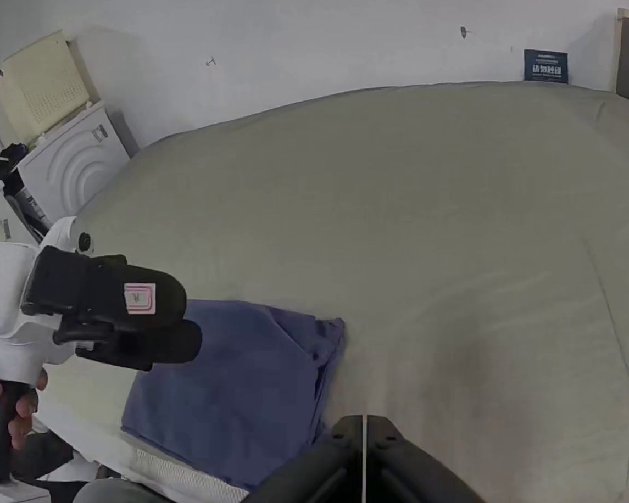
Estimate the depth separation of the spot at pixel (173, 86) relative to the spot at pixel (519, 279). Round it. Tell me briefly.
Depth difference is 0.95 m.
Estimate the depth separation of the spot at pixel (545, 121) relative to the spot at pixel (296, 380). Round it. Tell me briefly.
Depth difference is 0.27 m.
Estimate the depth separation of the spot at pixel (435, 22) relative to the spot at pixel (412, 400). Round it. Tell me briefly.
Depth difference is 0.60 m.
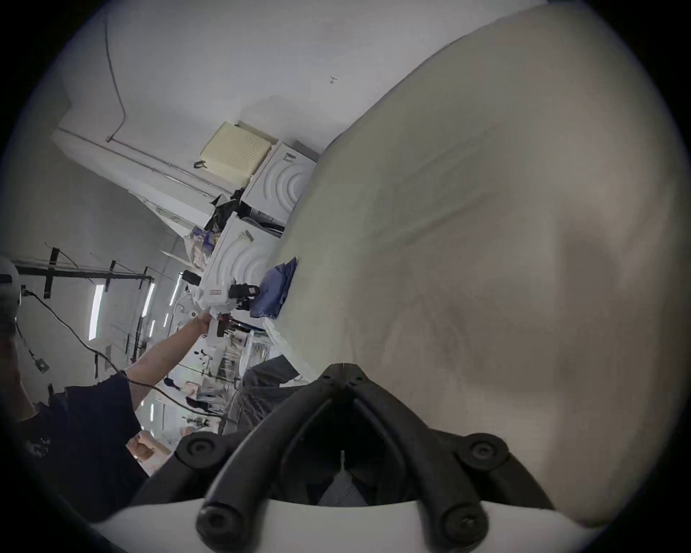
Estimate the depth separation of the spot at pixel (429, 121) relative to the spot at pixel (410, 245). Round it. Tell me briefly.
Depth difference is 0.06 m.
Estimate the depth separation of the spot at pixel (233, 254) relative to the spot at pixel (397, 163). Round it. Tell me briefly.
Depth difference is 0.75 m.
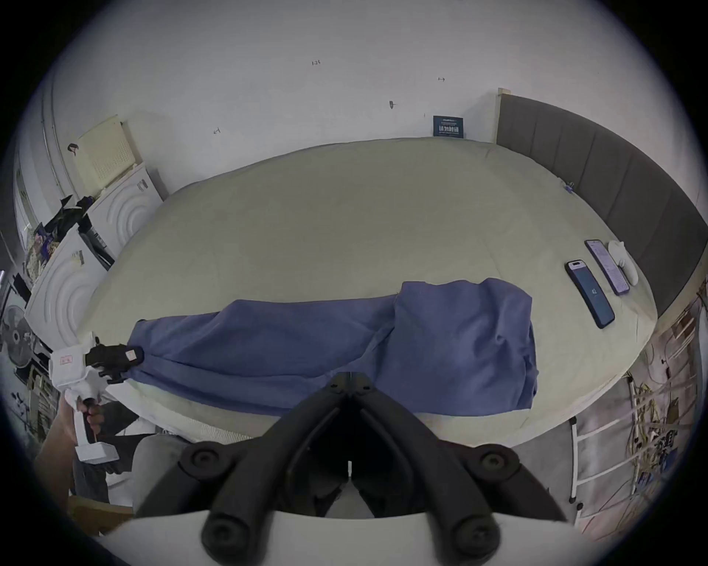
Estimate the depth separation of the spot at pixel (458, 433) relative to the spot at pixel (372, 392). Round it. Tell me briefly.
Depth difference is 0.09 m.
Estimate the depth separation of the spot at pixel (282, 117) relative to the spot at pixel (444, 275). Round it. Tell me briefly.
Depth difference is 0.53 m.
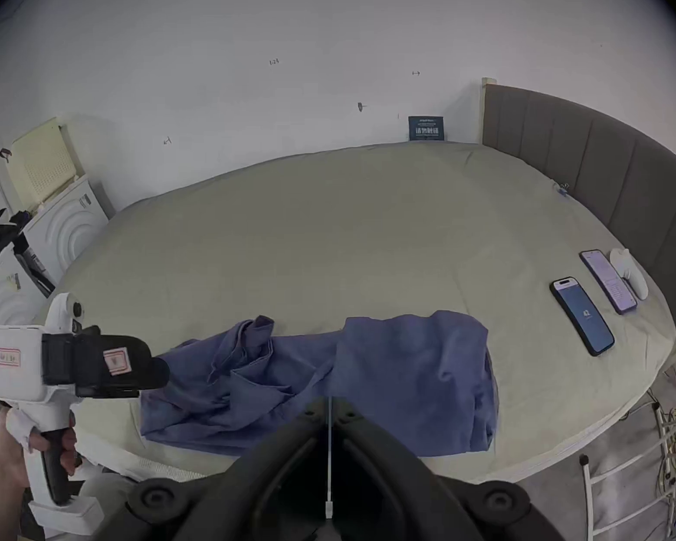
Estimate the depth separation of the spot at pixel (298, 110) relative to the spot at pixel (217, 206). Round it. Tell me briefly.
Depth difference is 0.23 m.
Estimate the depth separation of the spot at pixel (224, 190) relative to the spot at pixel (171, 237). Round it. Tell me briefly.
Depth difference is 0.23 m.
